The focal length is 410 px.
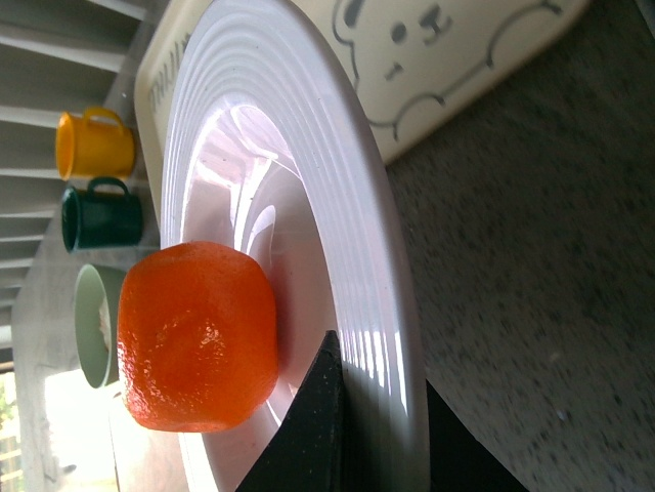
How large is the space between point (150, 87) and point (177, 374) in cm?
40.5

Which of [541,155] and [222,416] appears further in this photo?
[541,155]

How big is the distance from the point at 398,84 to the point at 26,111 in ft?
1.755

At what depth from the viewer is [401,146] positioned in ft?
0.680

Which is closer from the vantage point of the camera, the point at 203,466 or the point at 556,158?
the point at 556,158

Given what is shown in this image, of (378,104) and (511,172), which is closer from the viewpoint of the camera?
(511,172)

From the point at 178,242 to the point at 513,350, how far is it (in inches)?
6.37

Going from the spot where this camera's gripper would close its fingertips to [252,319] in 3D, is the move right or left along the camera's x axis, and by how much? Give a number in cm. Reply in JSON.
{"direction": "left", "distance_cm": 3.4}

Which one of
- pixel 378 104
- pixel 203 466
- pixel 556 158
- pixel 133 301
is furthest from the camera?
pixel 378 104

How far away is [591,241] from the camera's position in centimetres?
15.1

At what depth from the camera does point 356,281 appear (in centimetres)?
7.0

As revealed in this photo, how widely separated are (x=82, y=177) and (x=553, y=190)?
48.6cm

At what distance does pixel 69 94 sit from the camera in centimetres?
54.7

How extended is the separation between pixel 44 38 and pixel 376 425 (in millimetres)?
558

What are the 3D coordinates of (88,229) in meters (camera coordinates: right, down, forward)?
(-0.253, -0.023, 0.428)

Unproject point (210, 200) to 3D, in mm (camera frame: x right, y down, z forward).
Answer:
(-53, -23, 185)

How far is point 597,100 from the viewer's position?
15.0 centimetres

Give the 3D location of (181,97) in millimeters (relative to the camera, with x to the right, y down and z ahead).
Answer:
(-59, -62, 165)

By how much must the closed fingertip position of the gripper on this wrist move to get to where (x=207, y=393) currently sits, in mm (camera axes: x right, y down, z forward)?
(-47, 23, 31)

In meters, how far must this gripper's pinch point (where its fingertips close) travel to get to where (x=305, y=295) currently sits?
0.049

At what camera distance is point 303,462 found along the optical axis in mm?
60

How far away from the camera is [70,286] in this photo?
0.703 m

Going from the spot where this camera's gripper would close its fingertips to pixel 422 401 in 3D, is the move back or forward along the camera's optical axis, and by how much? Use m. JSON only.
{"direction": "back", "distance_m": 0.038}

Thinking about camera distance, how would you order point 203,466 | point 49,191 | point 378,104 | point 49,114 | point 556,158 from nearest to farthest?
point 556,158 → point 203,466 → point 378,104 → point 49,114 → point 49,191

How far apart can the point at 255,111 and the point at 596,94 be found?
0.126 m

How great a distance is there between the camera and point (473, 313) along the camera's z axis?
183mm

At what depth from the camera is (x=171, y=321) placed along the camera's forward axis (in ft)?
0.428
